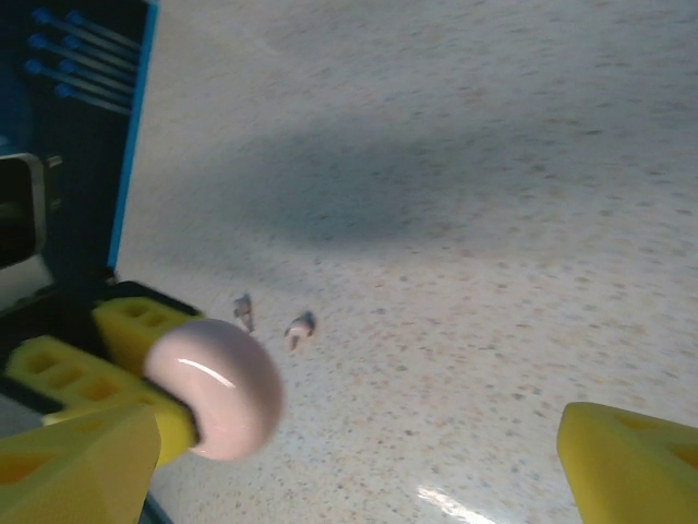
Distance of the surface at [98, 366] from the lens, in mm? roughly 141 mm
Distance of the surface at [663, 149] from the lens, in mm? roughly 178 mm
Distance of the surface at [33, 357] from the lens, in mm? roughly 141 mm
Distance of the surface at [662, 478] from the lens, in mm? roughly 63 mm
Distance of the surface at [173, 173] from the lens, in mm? roughly 531 mm
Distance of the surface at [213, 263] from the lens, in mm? roughly 432 mm
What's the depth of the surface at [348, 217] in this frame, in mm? roughly 304 mm
